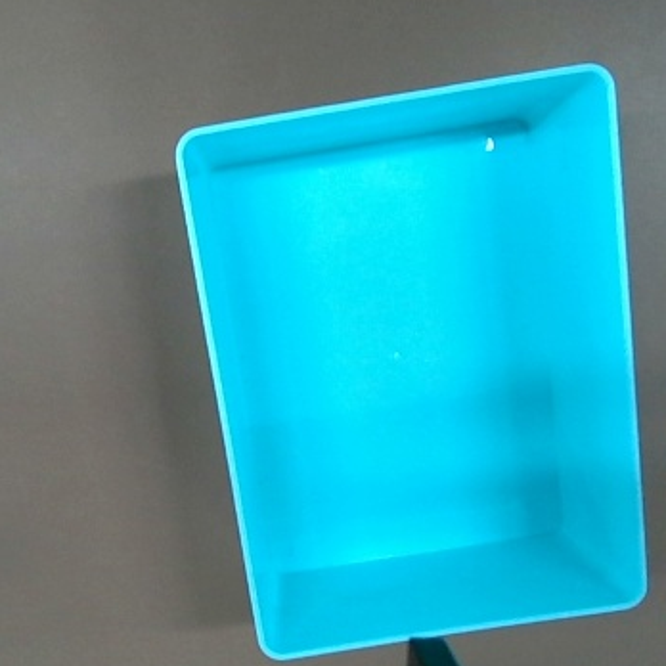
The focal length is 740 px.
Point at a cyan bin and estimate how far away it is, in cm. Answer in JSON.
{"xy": [414, 364], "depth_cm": 51.5}
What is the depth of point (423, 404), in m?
0.519
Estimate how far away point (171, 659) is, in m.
0.549
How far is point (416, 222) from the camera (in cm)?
49.9
